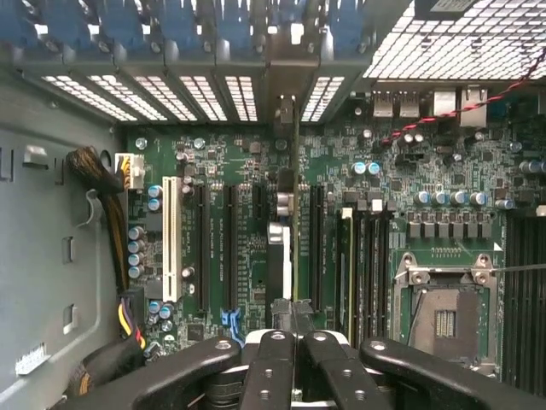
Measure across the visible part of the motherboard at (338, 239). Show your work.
Actual size ≈ 27.1 cm
Endpoints: (130, 230), (505, 247)
Size in the image = √((505 − 130)² + (247 − 230)²) = 375 px
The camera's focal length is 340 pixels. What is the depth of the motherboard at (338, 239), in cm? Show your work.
Distance from the camera = focal length × actual size / size in the image = 340 × 27.1 / 375 = 24.6 cm
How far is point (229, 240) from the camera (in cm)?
24.1
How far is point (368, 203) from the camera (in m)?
0.229
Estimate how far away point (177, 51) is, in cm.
13.2
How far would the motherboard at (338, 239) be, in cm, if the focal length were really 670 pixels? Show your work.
Distance from the camera = focal length × actual size / size in the image = 670 × 27.1 / 375 = 48.4 cm
